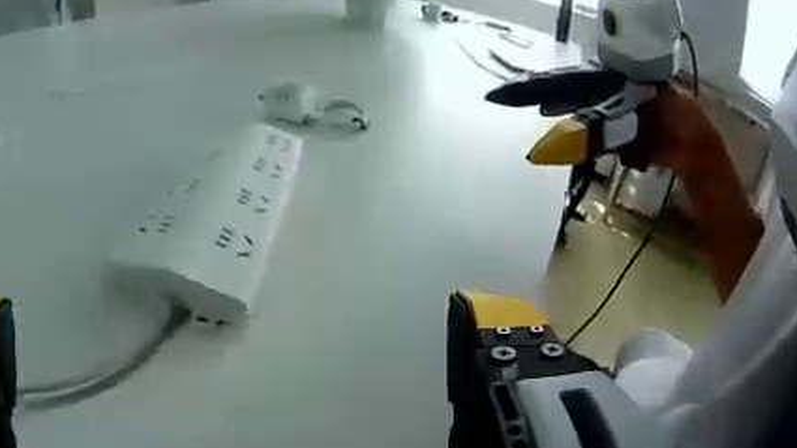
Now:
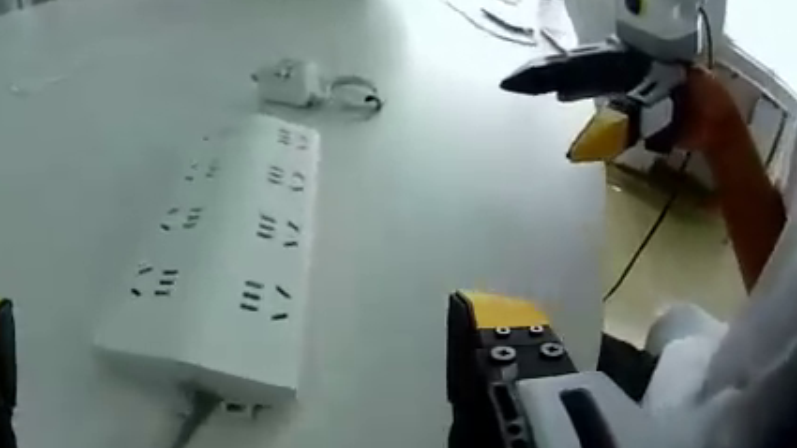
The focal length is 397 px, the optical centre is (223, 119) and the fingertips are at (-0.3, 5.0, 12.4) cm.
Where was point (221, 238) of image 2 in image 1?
[209, 200]
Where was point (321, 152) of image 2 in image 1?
[301, 154]
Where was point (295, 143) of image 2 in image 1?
[279, 144]
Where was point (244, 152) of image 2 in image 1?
[238, 147]
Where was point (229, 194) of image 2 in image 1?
[221, 173]
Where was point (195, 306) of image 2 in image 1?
[183, 239]
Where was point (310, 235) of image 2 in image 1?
[279, 209]
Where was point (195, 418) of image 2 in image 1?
[172, 324]
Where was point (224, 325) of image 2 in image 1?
[202, 253]
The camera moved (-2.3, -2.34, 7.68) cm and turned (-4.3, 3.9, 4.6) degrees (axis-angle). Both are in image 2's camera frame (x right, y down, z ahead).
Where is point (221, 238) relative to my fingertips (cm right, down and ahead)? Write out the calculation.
Match in image 1: (209, 200)
Lens distortion: small
Without the rotation = (209, 200) rotated by (4.3, -3.9, -4.6) degrees = (188, 172)
Shift in y = 172 - 238 = -66 px
Pixels from centre = 172 - 119 = 53 px
Depth = (focal length * move down - pixels from centre * move ahead) / shift = (397 * (-2.34) - 53 * 7.68) / (-66) = (-928.98 - 407.04) / (-66) = -1336.02 / (-66) = 20.2 cm
Right of the camera ≈ -0.1 cm
Down from the camera ≈ 6.3 cm
From the fingertips = (right, down, depth) - fingertips = (-0.1, 6.3, 20.2) - (-0.3, 5.0, 12.4) = (0.2, 1.3, 7.8) cm
Between the fingers? no
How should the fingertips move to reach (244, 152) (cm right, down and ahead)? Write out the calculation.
Match in image 1: (238, 147)
Lens distortion: small
Without the rotation = (238, 147) rotated by (4.3, -3.9, -4.6) degrees = (212, 117)
Shift in y = 117 - 152 = -35 px
Pixels from centre = 117 - 119 = -2 px
Depth = (focal length * move down - pixels from centre * move ahead) / shift = (397 * (-2.34) - (-2) * 7.68) / (-35) = (-928.98 - (-15.36)) / (-35) = -913.62 / (-35) = 26.1 cm
Right of the camera = (x - centre x) * depth / focal length = (244 - 223) * 26.1 / 397 = 1.4 cm
Down from the camera = (y - centre y) * depth / focal length = (152 - 119) * 26.1 / 397 = 2.2 cm
From the fingertips = (right, down, depth) - fingertips = (1.4, 2.2, 26.1) - (-0.3, 5.0, 12.4) = (1.7, -2.8, 13.7) cm
Between the fingers? no
